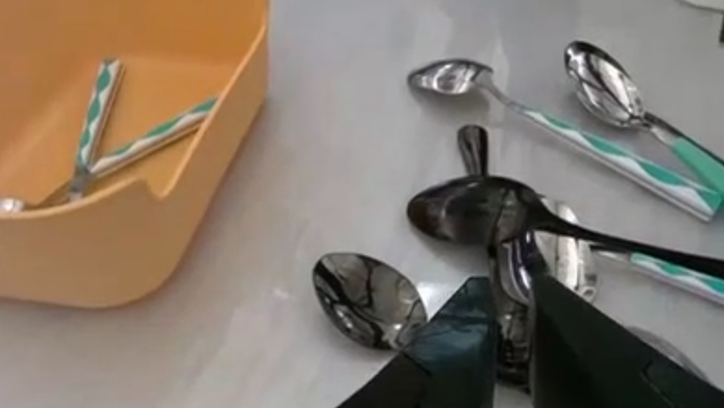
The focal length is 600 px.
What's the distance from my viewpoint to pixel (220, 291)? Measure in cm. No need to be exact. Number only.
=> 29
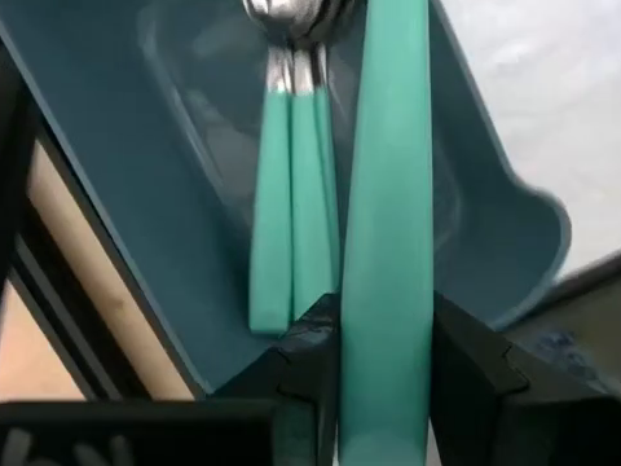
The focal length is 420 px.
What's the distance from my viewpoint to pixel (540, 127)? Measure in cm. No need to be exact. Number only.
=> 22
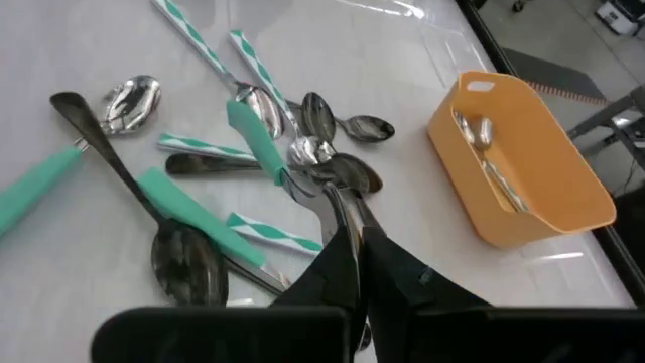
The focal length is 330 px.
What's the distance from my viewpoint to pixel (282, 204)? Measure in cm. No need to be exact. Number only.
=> 29
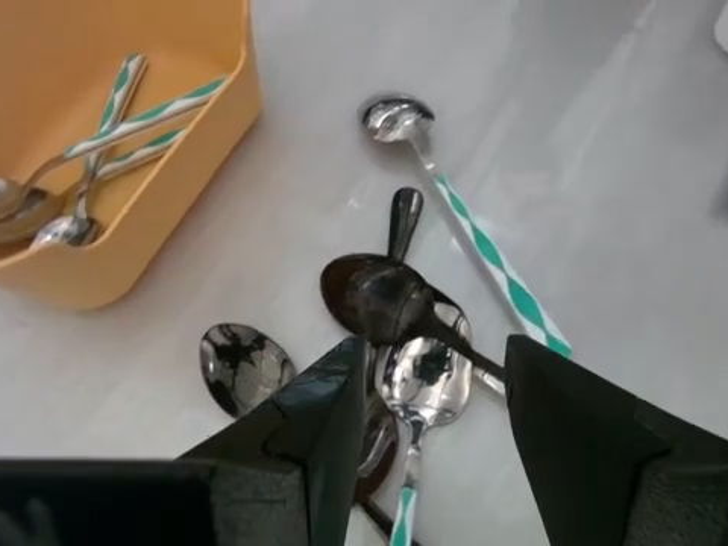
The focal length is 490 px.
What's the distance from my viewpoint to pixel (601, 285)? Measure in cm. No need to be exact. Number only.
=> 26
